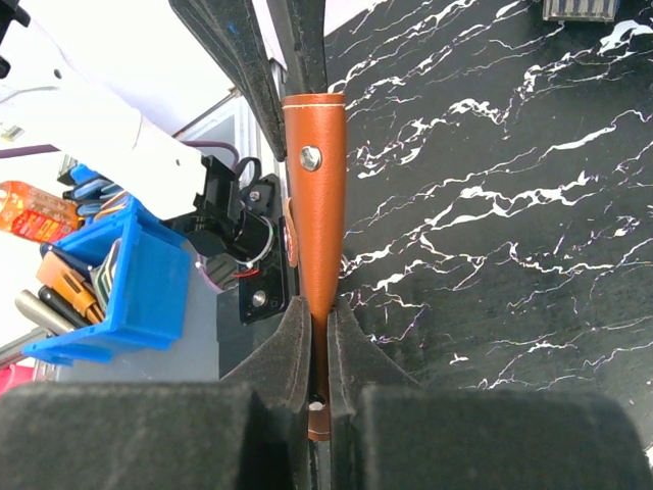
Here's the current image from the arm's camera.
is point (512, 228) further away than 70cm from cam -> No.
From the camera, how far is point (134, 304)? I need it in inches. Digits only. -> 21.2
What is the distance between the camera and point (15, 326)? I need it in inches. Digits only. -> 34.1
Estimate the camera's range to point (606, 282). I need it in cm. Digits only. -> 33.7
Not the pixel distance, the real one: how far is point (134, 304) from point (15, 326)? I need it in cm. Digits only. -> 51.1
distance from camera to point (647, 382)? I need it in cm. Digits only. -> 30.1
